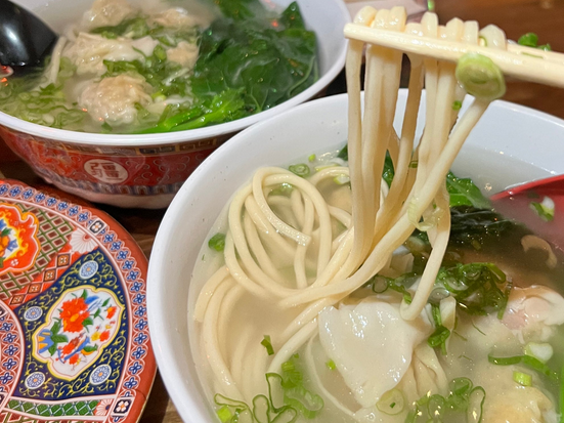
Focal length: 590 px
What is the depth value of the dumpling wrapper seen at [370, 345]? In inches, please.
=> 8.1 inches
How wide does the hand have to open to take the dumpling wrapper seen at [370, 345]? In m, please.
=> 0.035 meters
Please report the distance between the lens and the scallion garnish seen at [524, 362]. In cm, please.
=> 21.2 centimeters
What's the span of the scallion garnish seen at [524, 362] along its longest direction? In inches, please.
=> 1.0 inches
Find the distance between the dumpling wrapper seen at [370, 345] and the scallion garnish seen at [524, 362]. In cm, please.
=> 5.7 centimeters
